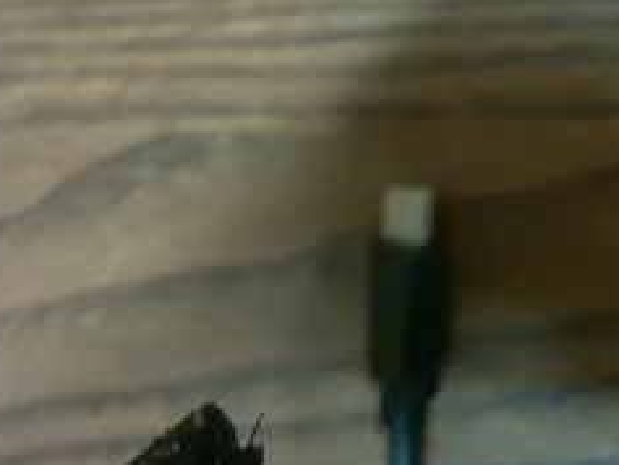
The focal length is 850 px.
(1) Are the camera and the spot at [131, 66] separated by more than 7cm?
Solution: Yes
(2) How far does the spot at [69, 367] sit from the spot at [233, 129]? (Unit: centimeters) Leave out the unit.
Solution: 4.5
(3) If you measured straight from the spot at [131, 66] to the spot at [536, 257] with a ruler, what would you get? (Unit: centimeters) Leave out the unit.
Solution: 6.6
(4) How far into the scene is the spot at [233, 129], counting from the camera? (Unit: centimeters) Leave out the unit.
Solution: 12.8
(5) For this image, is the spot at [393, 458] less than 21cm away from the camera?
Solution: Yes
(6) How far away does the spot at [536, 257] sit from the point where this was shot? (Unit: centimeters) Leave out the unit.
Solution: 11.3
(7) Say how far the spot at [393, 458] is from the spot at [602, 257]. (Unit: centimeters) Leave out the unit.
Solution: 4.1
